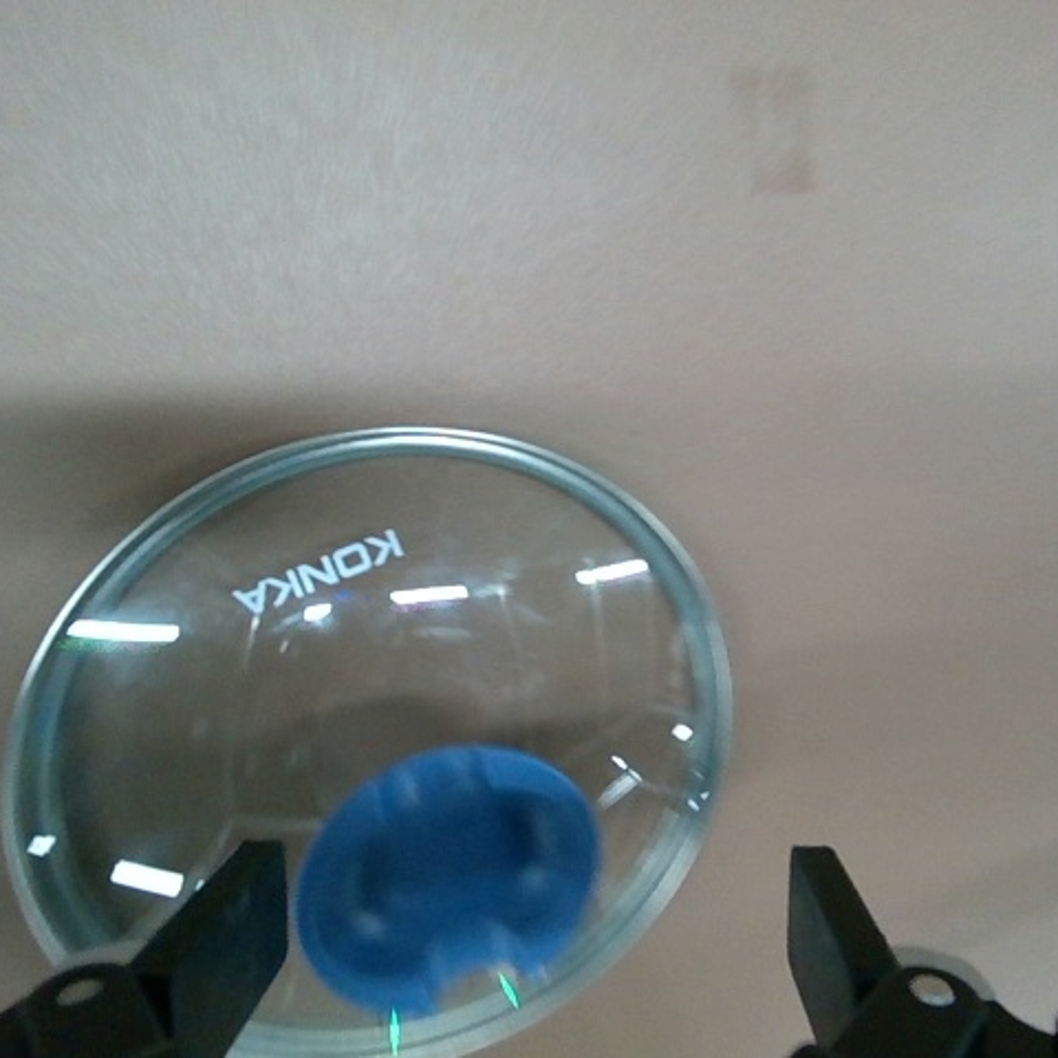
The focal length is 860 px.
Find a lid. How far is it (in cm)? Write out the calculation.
Location: (415, 655)
Edge pixels: (12, 741), (726, 741)
Span in the image = 726 - 12 = 714 px
Real span ≈ 17.5 cm
Depth = focal length * real span / span in the image = 860 * 17.5 / 714 = 21.1 cm
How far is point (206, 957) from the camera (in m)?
0.119
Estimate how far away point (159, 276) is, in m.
0.171
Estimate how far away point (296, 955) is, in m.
0.213
